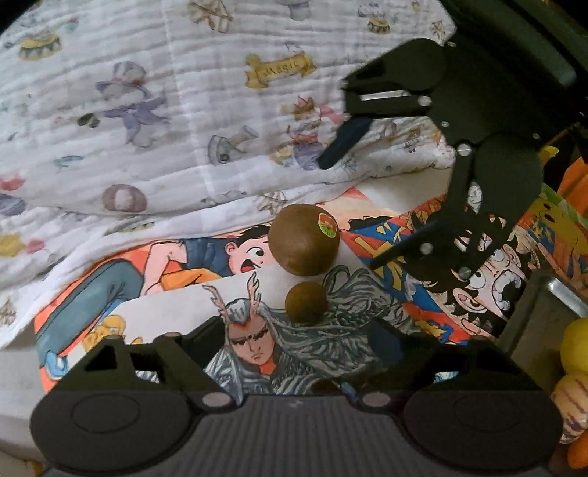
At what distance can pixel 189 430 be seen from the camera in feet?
0.147

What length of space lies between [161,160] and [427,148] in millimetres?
402

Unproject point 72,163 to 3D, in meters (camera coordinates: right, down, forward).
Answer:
(-0.169, -0.069, 0.144)

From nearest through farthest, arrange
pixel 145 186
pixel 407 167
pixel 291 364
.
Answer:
pixel 291 364 < pixel 145 186 < pixel 407 167

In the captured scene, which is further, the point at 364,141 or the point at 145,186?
the point at 364,141

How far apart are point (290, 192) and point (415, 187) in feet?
0.598

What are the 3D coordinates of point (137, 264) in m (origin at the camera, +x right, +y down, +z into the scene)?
(-0.131, 0.008, 0.198)

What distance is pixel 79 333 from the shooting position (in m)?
0.149

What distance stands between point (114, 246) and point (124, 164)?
0.223 ft

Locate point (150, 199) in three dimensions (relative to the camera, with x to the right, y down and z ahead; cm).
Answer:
(-12.1, -4.6, 19.9)

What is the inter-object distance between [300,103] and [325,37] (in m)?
0.073

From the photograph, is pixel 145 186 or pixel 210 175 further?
pixel 210 175

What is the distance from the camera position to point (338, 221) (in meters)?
0.276

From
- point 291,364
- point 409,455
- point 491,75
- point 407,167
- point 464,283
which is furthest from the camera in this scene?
point 407,167

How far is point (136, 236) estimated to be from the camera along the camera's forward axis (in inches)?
7.89

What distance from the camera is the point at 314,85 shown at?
218 millimetres

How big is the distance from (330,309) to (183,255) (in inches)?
5.02

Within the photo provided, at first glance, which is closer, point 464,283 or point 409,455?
point 409,455

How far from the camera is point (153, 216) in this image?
0.208 m

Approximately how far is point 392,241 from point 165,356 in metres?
0.222

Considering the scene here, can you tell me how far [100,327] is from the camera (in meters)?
0.157

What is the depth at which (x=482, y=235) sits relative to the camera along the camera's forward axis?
12.3 centimetres

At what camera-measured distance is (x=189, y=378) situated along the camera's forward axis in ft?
0.230
